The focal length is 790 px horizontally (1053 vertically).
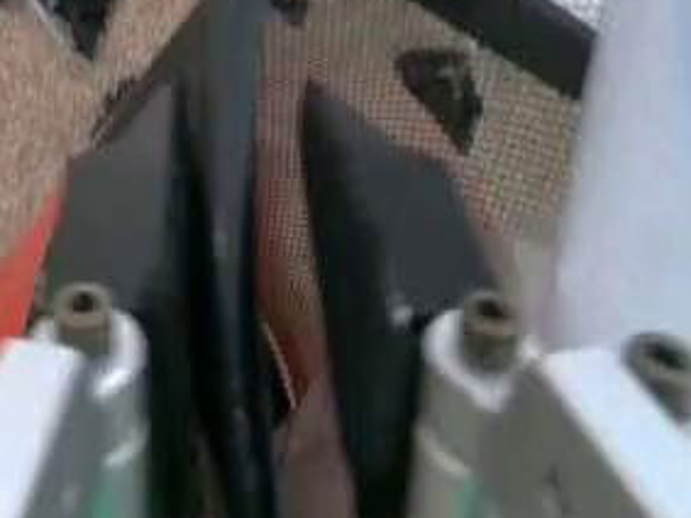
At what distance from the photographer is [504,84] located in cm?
57.6

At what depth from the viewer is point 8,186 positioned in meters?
0.35

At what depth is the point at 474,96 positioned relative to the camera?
1.820 feet

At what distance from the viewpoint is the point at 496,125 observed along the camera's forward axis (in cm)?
56.4
